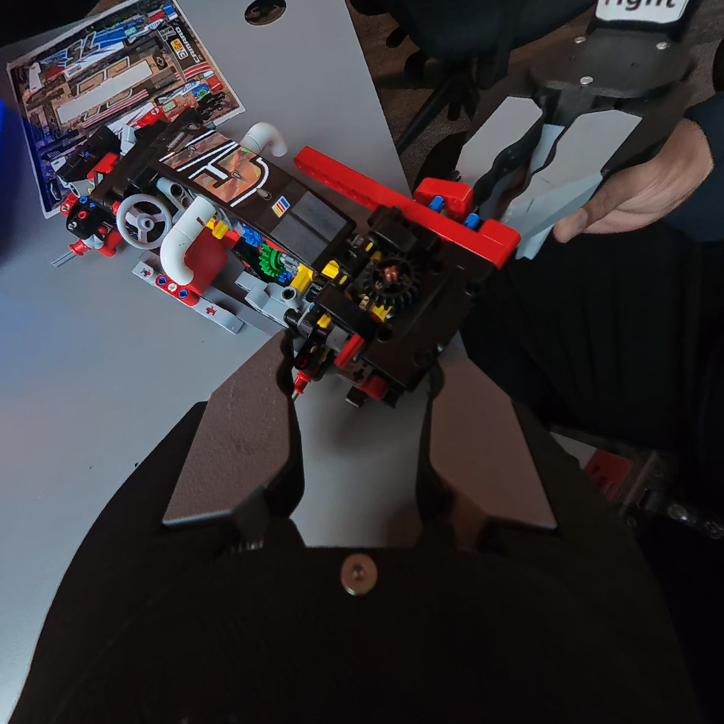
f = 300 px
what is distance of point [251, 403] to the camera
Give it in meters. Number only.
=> 0.090
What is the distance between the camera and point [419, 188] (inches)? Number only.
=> 5.1
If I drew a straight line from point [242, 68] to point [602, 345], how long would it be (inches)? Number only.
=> 14.3
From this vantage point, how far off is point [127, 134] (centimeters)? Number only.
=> 16.0
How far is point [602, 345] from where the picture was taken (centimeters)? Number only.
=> 25.7
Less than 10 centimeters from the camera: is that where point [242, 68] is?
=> no
